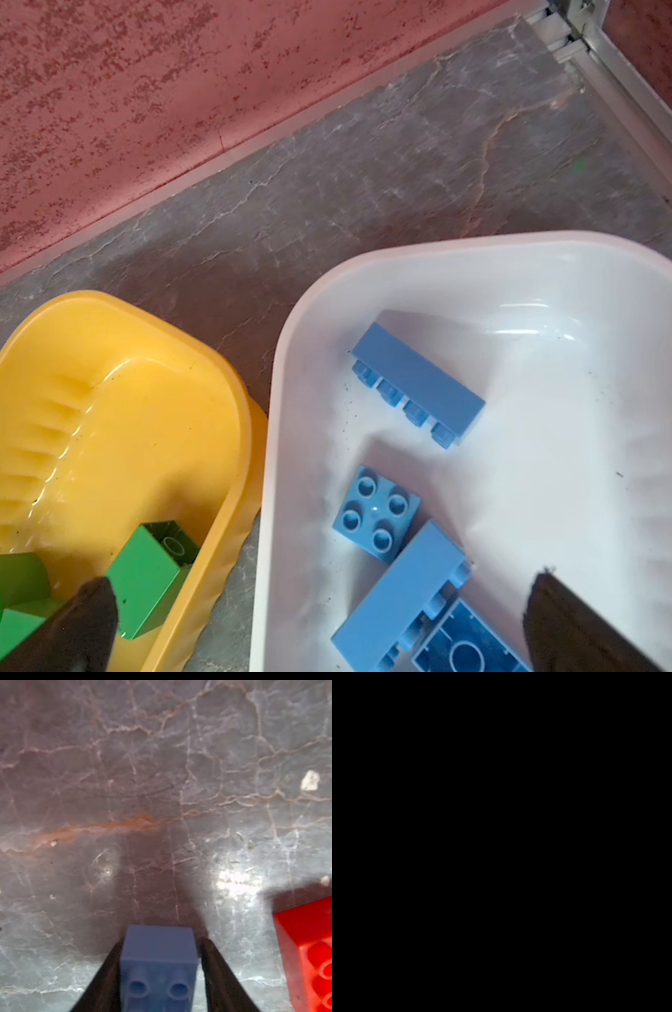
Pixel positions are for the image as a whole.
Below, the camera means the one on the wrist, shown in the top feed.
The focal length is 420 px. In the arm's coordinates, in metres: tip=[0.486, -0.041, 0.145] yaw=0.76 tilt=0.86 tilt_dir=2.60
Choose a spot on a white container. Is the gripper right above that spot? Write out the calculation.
White container: at (599, 422)
Where the gripper would land: (376, 570)
Gap right in the picture ≈ 0.103 m
Gap up in the picture ≈ 0.058 m
Picture right, in the arm's axes = (cos(yaw), sin(yaw)) = (cos(0.76), sin(0.76)) = (0.725, 0.689)
Picture up, in the arm's axes = (-sin(yaw), cos(yaw)) = (-0.689, 0.725)
Move = gap right * picture right + gap up * picture up = 0.103 * (0.725, 0.689) + 0.058 * (-0.689, 0.725) = (0.035, 0.113) m
Target = tip + move = (0.486, -0.041) + (0.035, 0.113) = (0.521, 0.072) m
Length of the move = sqrt(0.035^2 + 0.113^2) = 0.118 m
Lined up (within 0.02 m)? 0.118 >= 0.02, so no
